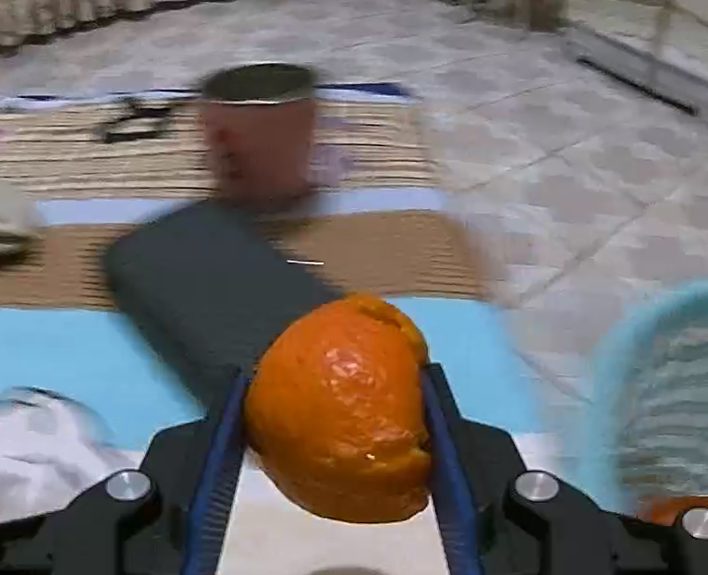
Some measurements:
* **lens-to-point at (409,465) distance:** 4.0 inches
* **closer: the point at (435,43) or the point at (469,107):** the point at (469,107)
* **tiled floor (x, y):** (605,179)
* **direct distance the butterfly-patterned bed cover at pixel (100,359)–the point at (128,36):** not found
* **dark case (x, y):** (199,299)
